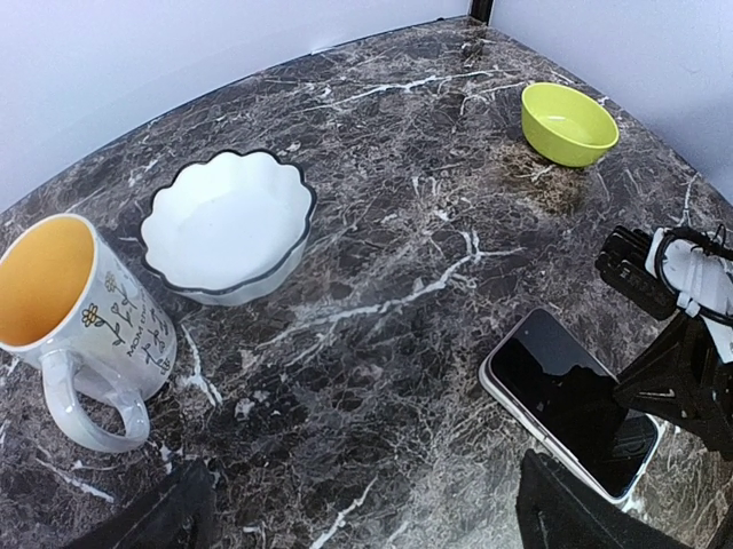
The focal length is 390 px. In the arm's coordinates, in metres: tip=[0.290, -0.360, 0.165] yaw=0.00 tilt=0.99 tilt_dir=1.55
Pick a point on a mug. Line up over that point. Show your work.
Mug: pixel (80, 319)
Going straight down, the gripper lands at: (358, 494)
Error right in the image ~ -0.135 m
Error up in the image ~ 0.064 m
Image right, in the arm's axes = (cos(yaw), sin(yaw)) = (cos(0.00), sin(0.00)) = (1.000, 0.000)
Image up, in the arm's axes = (-sin(yaw), cos(yaw)) = (0.000, 1.000)
Move = error right * image right + error up * image up = -0.135 * (1.000, 0.000) + 0.064 * (0.000, 1.000) = (-0.135, 0.064) m
Goal = tip + move = (0.290, -0.360) + (-0.135, 0.064) = (0.155, -0.296) m
Length of the move = sqrt((-0.135)**2 + 0.064**2) = 0.149 m
Lined up to begin with (within 0.02 m)? 0.149 >= 0.02, so no
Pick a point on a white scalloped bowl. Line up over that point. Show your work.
White scalloped bowl: pixel (225, 231)
Going straight down, the gripper lands at: (358, 494)
Error right in the image ~ -0.108 m
Error up in the image ~ 0.196 m
Image right, in the arm's axes = (cos(yaw), sin(yaw)) = (cos(0.00), sin(0.00)) = (1.000, 0.000)
Image up, in the arm's axes = (-sin(yaw), cos(yaw)) = (0.000, 1.000)
Move = error right * image right + error up * image up = -0.108 * (1.000, 0.000) + 0.196 * (0.000, 1.000) = (-0.108, 0.196) m
Goal = tip + move = (0.290, -0.360) + (-0.108, 0.196) = (0.182, -0.164) m
Length of the move = sqrt((-0.108)**2 + 0.196**2) = 0.224 m
Lined up to begin with (within 0.02 m)? 0.224 >= 0.02, so no
